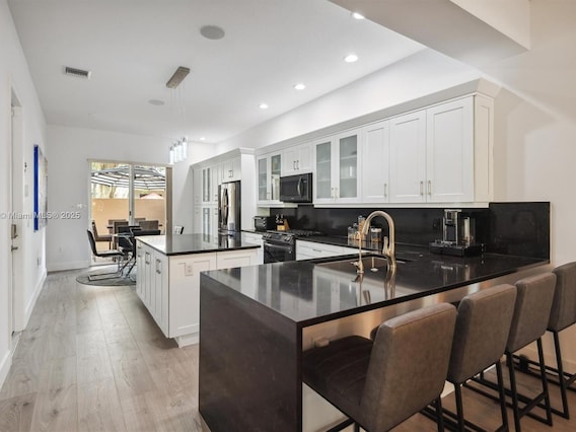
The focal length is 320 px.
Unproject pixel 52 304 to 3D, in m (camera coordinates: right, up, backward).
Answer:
(-3.02, -1.14, -4.01)

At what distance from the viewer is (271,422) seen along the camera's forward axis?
4.11 ft

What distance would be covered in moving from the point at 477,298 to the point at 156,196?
7.31 m

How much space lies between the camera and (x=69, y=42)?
3068mm

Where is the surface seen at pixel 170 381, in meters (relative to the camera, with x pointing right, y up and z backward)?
(-0.86, -1.21, -2.33)

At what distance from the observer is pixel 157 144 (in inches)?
286

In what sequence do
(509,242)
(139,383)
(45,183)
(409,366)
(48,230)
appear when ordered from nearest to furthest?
(409,366)
(139,383)
(509,242)
(45,183)
(48,230)

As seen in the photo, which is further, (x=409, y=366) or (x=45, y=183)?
(x=45, y=183)

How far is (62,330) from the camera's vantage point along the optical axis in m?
3.22

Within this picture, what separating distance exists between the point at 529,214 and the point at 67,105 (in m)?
6.19

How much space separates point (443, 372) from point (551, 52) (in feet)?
8.53

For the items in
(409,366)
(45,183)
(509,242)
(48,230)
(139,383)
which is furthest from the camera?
(48,230)

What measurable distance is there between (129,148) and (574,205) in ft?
24.0

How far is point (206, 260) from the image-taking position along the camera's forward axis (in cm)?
304

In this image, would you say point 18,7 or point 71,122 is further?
point 71,122

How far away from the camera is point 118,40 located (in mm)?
3025

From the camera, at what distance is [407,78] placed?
3480 millimetres

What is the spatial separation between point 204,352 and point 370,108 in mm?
3248

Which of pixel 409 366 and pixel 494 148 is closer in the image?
pixel 409 366

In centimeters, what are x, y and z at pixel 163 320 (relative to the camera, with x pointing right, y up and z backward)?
(-116, -98, -296)

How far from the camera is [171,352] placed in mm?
2803

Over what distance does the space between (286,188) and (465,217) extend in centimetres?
246

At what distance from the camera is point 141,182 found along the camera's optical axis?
7262mm
